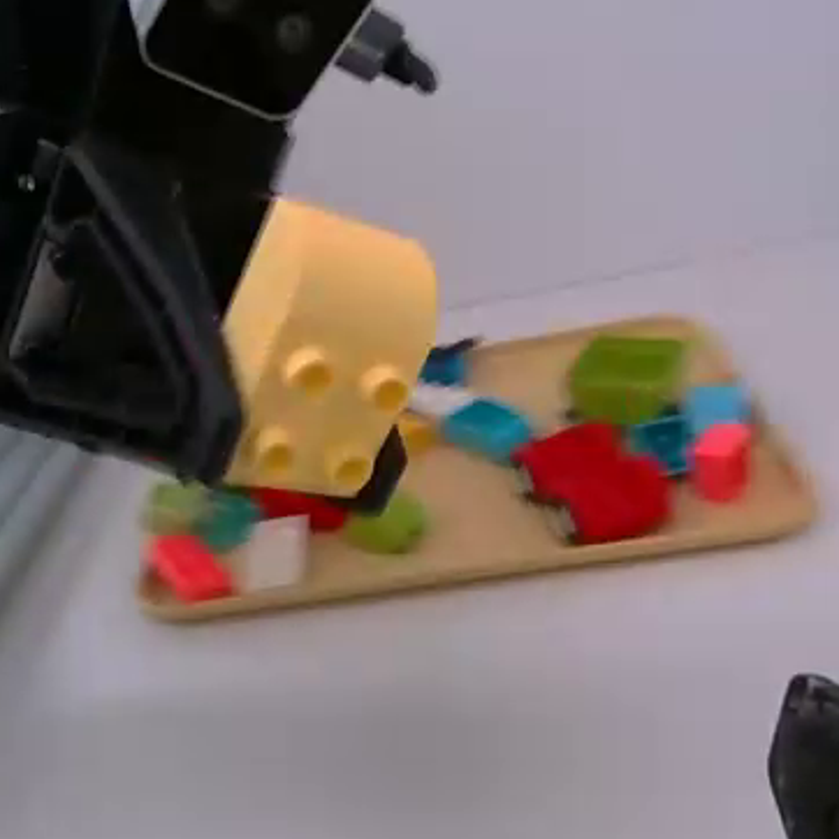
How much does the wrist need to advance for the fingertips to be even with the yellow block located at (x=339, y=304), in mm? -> 77 millimeters
